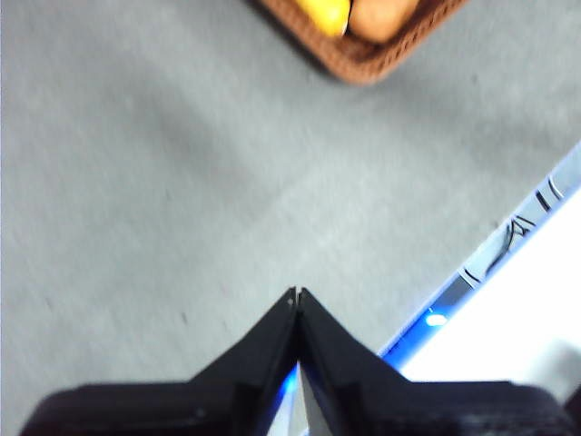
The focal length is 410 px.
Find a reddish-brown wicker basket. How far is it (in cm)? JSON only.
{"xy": [356, 70], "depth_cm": 38.2}
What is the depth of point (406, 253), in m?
0.41
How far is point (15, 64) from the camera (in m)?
0.43
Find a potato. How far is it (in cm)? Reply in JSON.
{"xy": [376, 20], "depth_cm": 42.4}
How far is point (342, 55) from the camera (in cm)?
38.5
